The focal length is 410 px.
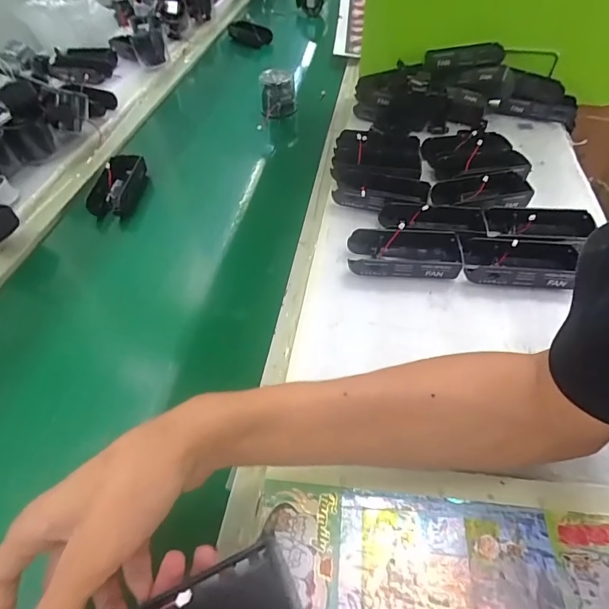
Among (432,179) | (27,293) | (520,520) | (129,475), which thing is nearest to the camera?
(129,475)

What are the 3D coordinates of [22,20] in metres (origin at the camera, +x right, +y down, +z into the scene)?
(-0.570, -0.575, 0.823)

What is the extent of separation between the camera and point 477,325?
371mm

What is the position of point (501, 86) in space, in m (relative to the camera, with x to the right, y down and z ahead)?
(0.267, -0.295, 0.550)

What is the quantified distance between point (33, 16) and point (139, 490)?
3.360ft

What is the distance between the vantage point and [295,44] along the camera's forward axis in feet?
3.50

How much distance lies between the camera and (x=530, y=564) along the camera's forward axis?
25.3 cm

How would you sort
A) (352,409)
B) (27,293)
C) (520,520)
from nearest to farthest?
(352,409) → (520,520) → (27,293)

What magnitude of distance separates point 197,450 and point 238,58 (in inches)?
37.21

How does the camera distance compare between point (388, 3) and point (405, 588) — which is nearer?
point (405, 588)

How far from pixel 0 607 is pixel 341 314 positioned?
12.05 inches

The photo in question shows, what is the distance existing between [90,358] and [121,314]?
6.57 inches

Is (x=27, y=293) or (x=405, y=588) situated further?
(x=27, y=293)

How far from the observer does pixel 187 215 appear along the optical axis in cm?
133.6

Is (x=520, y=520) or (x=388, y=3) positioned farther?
(x=388, y=3)

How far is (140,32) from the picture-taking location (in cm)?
74.5

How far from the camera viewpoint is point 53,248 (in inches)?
43.88

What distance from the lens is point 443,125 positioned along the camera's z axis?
582 millimetres

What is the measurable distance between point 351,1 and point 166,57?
0.48 m

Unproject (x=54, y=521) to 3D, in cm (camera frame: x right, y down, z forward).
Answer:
(-12.1, 10.5, 19.7)

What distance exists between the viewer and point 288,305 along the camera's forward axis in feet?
1.31

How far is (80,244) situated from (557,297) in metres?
1.18

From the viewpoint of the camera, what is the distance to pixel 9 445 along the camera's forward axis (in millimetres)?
1067
